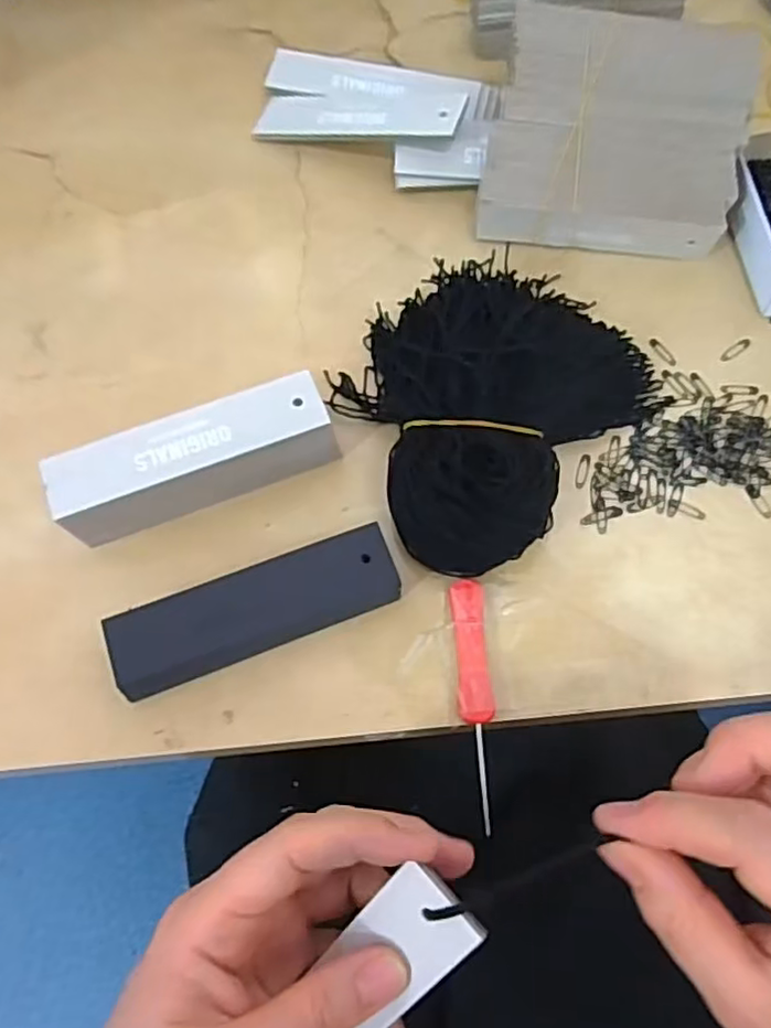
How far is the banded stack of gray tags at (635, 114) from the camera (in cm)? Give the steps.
Endpoints: (495, 120), (741, 150)
Physical size ≈ 13.2 cm
Apparent size = √((741 − 495)² + (150 − 120)²) = 248 px
Focal length ≈ 690 px
Distance = focal length × physical size / apparent size = 690 × 13.2 / 248 = 36.7 cm
